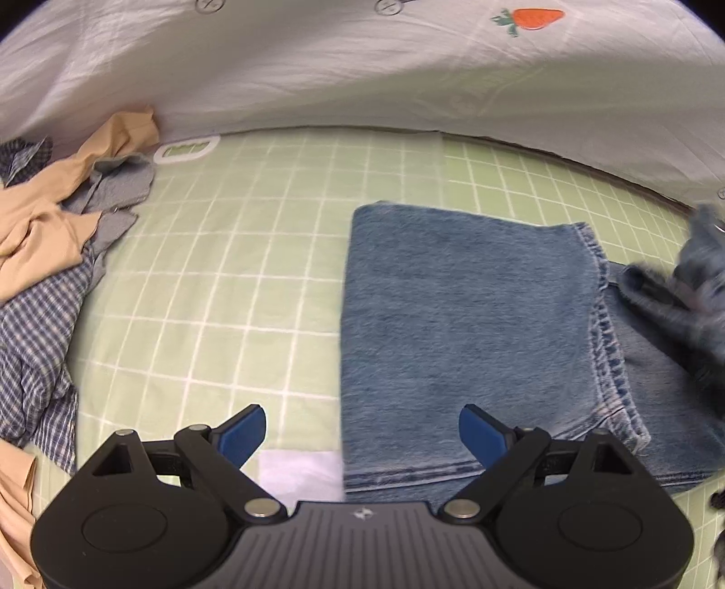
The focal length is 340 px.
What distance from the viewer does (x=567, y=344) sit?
0.212 metres

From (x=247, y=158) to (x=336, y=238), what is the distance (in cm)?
16.6

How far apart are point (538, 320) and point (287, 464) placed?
204 mm

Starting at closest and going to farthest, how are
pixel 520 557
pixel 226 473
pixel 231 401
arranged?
pixel 520 557
pixel 226 473
pixel 231 401

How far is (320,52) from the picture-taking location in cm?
26.2

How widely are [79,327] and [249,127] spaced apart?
29.9 centimetres

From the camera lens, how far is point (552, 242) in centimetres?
25.9

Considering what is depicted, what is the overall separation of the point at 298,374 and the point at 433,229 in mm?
147

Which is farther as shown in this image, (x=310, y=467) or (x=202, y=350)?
(x=202, y=350)

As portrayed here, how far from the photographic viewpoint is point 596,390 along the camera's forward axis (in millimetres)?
218

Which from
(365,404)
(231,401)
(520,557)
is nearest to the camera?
(520,557)

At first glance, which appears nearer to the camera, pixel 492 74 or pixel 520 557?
pixel 520 557

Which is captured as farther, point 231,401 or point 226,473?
point 231,401

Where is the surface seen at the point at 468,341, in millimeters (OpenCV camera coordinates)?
(71, 7, 223)

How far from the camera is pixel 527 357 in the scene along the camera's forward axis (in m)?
0.217

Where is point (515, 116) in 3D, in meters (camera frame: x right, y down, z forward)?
(0.174, -0.246, 0.302)

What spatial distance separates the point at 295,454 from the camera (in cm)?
21.0

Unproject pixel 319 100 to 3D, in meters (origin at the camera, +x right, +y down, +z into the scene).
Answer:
(-0.048, -0.253, 0.306)

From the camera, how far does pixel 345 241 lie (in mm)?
286

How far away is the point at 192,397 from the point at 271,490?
0.089 m

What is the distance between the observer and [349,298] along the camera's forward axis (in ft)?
0.743

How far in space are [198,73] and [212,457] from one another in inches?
16.15

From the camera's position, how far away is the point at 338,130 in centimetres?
35.8
